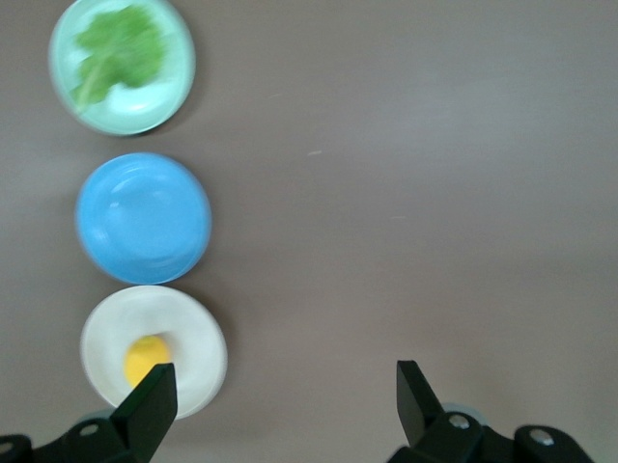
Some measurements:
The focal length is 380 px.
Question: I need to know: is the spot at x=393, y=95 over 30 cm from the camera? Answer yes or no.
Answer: yes

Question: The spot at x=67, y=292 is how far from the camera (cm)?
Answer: about 60.3 cm

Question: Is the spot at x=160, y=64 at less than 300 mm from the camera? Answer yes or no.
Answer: no

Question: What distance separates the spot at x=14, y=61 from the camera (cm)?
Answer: about 55.2 cm

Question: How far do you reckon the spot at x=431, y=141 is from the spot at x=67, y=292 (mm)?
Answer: about 621 mm

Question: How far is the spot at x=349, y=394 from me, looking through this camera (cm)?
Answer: about 61.0 cm

